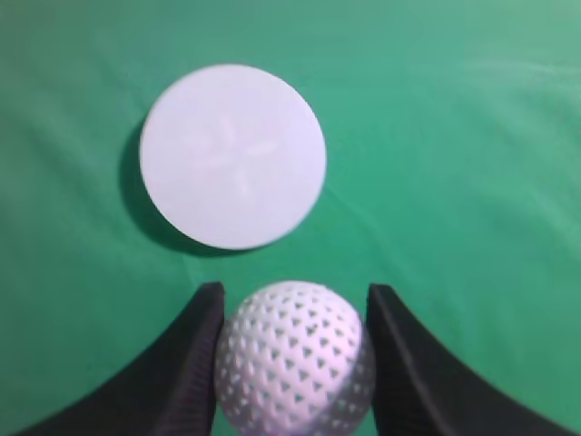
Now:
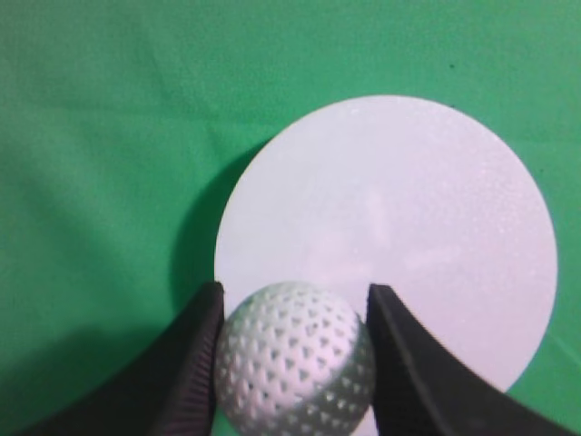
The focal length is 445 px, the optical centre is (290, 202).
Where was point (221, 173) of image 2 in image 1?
[141, 118]
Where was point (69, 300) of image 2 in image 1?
[53, 201]
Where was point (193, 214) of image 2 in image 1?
[126, 143]
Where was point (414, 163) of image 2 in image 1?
[246, 100]
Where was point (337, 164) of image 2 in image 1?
[204, 104]
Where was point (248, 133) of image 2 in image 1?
[155, 94]
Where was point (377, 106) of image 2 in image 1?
[223, 71]
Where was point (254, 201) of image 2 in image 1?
[159, 127]
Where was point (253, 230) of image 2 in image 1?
[159, 143]
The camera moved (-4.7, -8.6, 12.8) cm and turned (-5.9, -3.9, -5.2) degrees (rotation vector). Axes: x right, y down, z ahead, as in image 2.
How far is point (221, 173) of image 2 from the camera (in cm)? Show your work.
Same point in image 1: (141, 118)
Lens distortion: small
Without the rotation = (141, 118) rotated by (5.9, 3.9, 5.2) degrees = (181, 60)
Shift in y = 60 − 173 = -113 px
Pixels from centre = 60 − 202 = -142 px
Depth = (focal length × move down − pixels from centre × move ahead) ÷ shift = (445 × (-8.6) − (-142) × 12.8) ÷ (-113) = (-3827 − (-1817.6)) ÷ (-113) = -2009.4 ÷ (-113) = 17.8 cm
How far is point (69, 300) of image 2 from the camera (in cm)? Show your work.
Same point in image 1: (53, 201)
Lens distortion: small
Without the rotation = (53, 201) rotated by (5.9, 3.9, 5.2) degrees = (92, 136)
Shift in y = 136 − 300 = -164 px
Pixels from centre = 136 − 202 = -66 px
Depth = (focal length × move down − pixels from centre × move ahead) ÷ shift = (445 × (-8.6) − (-66) × 12.8) ÷ (-164) = (-3827 − (-844.8)) ÷ (-164) = -2982.2 ÷ (-164) = 18.2 cm
